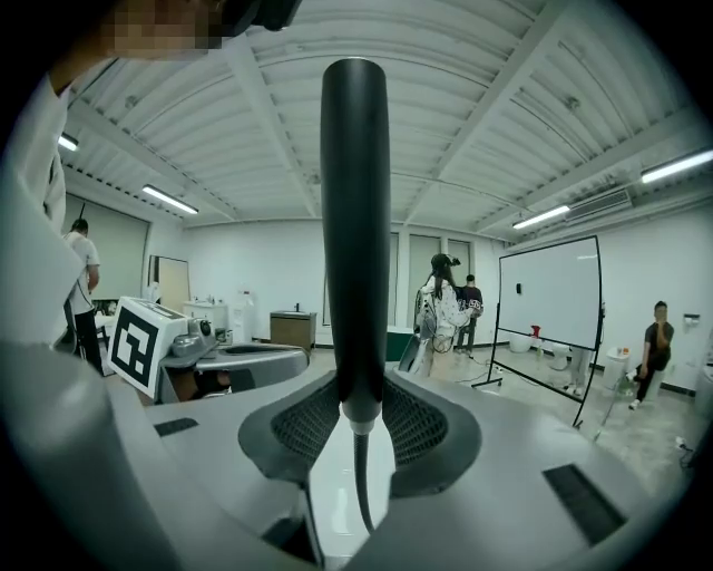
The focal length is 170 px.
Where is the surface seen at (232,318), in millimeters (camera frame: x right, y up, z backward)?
(-4078, -1040, -4683)

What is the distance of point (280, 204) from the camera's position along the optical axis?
173.13 inches

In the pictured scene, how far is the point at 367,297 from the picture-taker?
0.241 ft

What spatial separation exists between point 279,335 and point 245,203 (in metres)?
3.993

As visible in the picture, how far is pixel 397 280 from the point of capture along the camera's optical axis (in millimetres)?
4872

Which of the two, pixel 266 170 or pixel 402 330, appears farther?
pixel 402 330

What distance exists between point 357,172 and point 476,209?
5162 millimetres

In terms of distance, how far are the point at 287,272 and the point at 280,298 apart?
2.641ft

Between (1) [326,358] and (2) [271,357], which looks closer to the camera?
(2) [271,357]

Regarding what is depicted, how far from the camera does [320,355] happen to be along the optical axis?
14.457 ft

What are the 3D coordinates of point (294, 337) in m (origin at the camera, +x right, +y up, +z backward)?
(-1.721, -1.387, -4.319)

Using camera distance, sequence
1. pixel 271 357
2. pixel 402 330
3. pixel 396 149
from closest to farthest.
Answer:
pixel 271 357 → pixel 396 149 → pixel 402 330

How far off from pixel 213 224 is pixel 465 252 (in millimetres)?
8701

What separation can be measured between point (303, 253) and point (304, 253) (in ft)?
0.113

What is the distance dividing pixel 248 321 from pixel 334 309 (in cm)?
576.5

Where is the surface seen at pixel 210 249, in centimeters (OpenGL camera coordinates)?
(-519.4, 130.3, -472.6)

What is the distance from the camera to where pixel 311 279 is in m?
4.800

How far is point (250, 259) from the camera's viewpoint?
15.647ft

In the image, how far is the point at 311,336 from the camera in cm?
447.9

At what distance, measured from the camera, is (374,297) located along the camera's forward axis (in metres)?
0.075

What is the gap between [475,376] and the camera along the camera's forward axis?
2937 millimetres

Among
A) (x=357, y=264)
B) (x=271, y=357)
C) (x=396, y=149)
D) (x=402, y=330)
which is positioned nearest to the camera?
(x=357, y=264)
